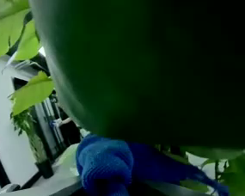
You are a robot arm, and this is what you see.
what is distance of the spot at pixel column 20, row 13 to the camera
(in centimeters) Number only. 16.3
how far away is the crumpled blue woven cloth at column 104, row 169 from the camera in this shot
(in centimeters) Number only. 7.1
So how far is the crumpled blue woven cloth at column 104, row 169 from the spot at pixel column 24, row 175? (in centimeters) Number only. 331.3
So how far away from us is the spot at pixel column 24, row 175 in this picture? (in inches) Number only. 82.1
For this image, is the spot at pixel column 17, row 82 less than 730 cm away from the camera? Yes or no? yes
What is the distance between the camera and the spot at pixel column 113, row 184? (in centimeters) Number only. 7.2
